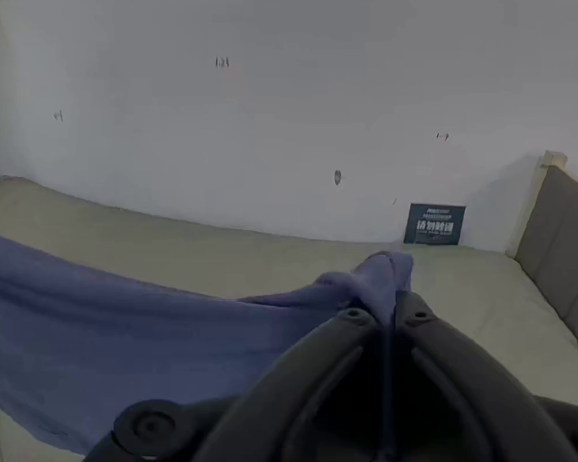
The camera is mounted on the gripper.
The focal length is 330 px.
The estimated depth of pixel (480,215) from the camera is 35.3 inches.
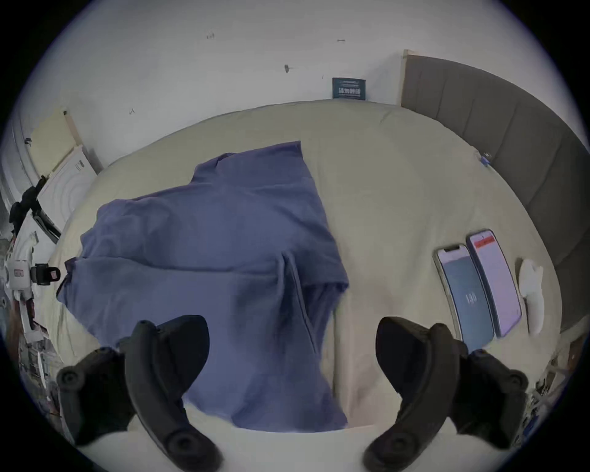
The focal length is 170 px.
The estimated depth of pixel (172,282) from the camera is 8.3 inches.
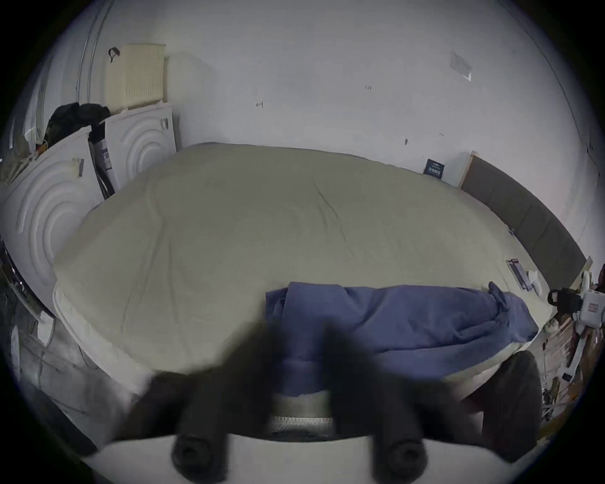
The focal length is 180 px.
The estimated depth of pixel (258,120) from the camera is 36.8 inches.
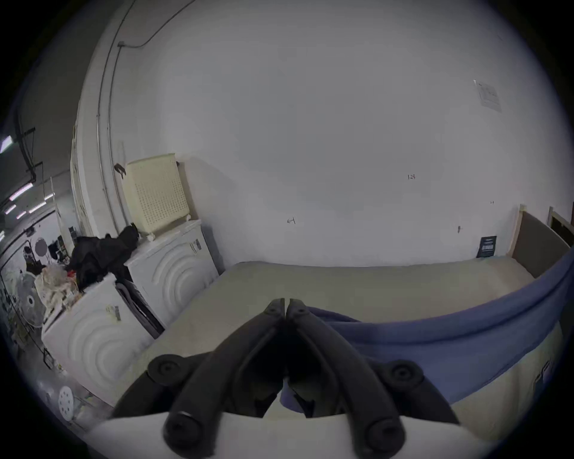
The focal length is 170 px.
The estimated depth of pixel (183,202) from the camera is 39.9 inches.
